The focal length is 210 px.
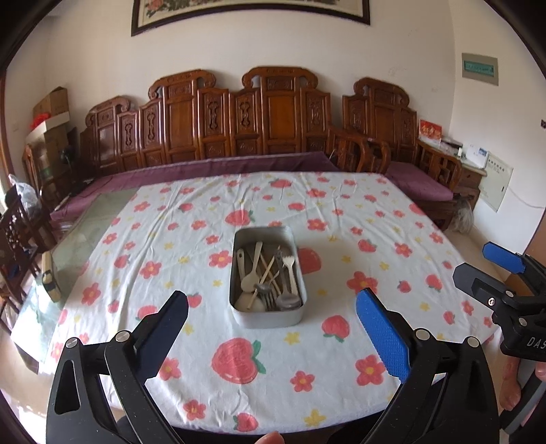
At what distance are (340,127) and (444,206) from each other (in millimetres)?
934

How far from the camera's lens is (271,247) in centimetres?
47.9

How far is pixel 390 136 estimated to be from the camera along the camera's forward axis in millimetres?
1336

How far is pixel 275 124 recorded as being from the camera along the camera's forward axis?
129.0 centimetres

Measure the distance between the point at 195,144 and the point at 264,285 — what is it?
1281 mm

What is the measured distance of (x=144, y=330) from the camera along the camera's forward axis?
0.070 meters

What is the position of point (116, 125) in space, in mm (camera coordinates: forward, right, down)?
(1147, -1224, -843)

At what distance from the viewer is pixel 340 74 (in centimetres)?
115.4

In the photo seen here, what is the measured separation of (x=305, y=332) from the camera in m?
0.318

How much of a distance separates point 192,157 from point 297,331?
4.500 feet

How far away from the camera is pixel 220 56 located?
1043mm

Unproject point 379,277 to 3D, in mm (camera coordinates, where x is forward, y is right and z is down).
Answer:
(403, 230, 96)

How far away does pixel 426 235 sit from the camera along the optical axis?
0.514m

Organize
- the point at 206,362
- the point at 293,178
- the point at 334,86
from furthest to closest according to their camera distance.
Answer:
the point at 334,86, the point at 293,178, the point at 206,362

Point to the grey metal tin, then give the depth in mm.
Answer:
(266,317), 300 mm

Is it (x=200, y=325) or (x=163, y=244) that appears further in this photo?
(x=163, y=244)

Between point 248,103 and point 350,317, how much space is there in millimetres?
1384

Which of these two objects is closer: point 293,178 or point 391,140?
point 293,178
